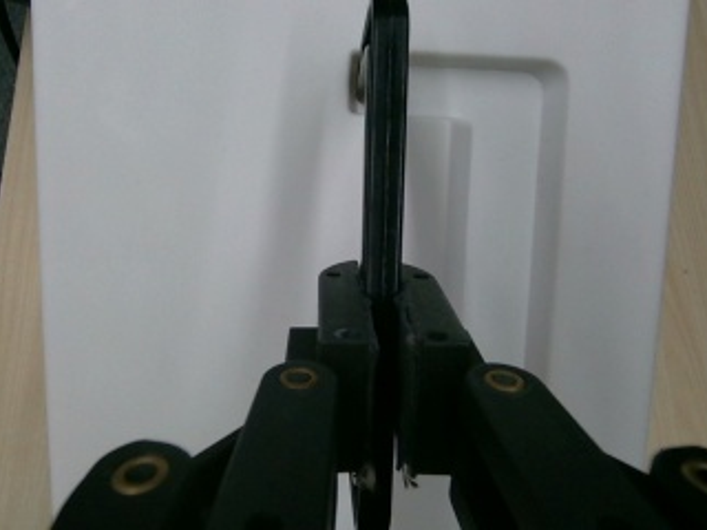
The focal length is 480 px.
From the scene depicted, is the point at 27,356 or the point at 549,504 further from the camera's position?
the point at 27,356

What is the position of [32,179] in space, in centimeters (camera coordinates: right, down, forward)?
(-23.6, -6.3, 33.7)

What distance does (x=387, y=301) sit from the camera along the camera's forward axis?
0.287ft

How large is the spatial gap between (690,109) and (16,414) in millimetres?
569

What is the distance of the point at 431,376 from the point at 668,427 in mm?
367

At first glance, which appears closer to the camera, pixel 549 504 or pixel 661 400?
pixel 549 504

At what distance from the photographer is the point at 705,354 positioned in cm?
37.3

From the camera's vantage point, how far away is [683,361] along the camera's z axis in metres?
0.369

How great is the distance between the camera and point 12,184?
1.098 feet

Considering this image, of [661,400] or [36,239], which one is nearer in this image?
[36,239]

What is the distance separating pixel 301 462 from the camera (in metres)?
0.054

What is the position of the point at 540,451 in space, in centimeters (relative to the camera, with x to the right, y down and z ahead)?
(2.2, 2.2, 5.8)

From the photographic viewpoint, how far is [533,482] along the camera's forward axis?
0.052 meters

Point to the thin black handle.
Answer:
(383,144)

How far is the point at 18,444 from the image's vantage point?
297 millimetres

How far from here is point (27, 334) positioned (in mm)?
313

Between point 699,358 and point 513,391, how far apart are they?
38.7 cm

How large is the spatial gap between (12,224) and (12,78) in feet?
3.137
